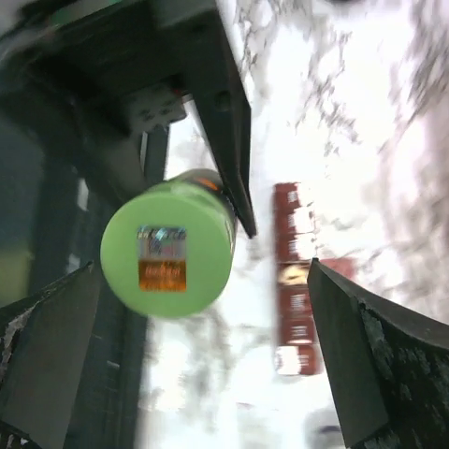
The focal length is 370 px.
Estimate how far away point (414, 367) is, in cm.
7.0
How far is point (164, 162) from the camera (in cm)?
45.1
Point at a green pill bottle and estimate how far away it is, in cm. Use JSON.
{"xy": [168, 242], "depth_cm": 13.4}
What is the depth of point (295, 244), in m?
0.39
